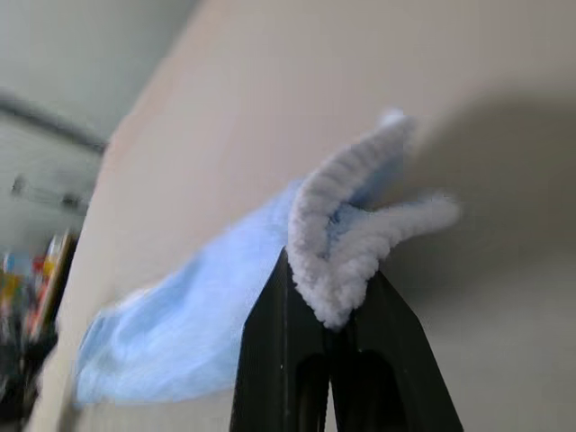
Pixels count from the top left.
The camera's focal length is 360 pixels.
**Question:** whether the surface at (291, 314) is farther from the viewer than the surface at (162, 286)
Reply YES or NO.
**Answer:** NO

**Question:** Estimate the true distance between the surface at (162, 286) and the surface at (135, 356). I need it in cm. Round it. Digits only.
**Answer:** 6

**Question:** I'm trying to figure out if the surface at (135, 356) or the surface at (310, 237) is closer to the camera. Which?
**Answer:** surface at (310, 237)

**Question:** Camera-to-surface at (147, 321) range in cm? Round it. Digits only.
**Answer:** 29

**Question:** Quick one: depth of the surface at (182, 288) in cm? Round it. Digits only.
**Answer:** 27

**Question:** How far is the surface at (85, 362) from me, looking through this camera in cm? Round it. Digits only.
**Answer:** 37

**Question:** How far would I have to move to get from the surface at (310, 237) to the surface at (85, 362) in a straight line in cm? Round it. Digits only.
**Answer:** 40

